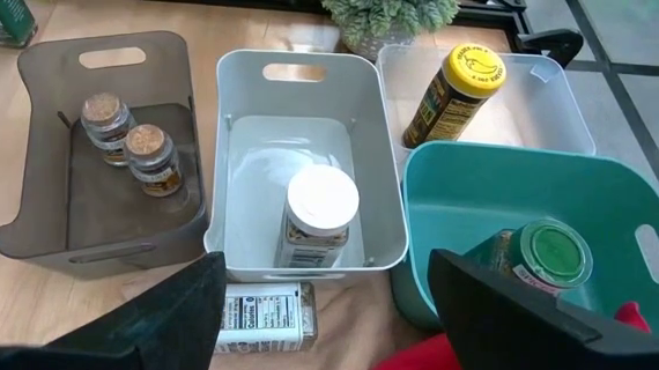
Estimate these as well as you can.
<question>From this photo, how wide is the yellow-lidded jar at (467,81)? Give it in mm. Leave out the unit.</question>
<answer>46</answer>
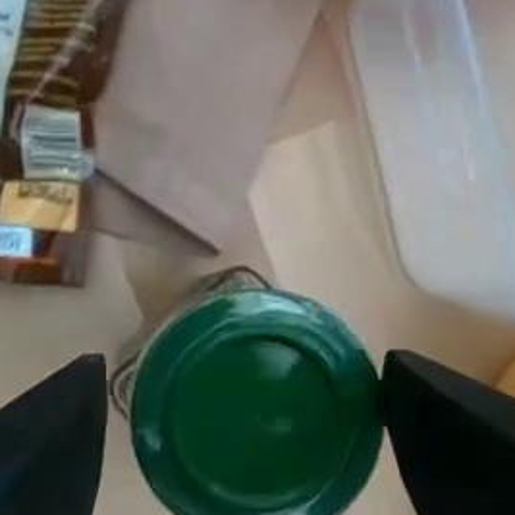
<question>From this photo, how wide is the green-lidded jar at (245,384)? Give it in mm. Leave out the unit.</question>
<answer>45</answer>
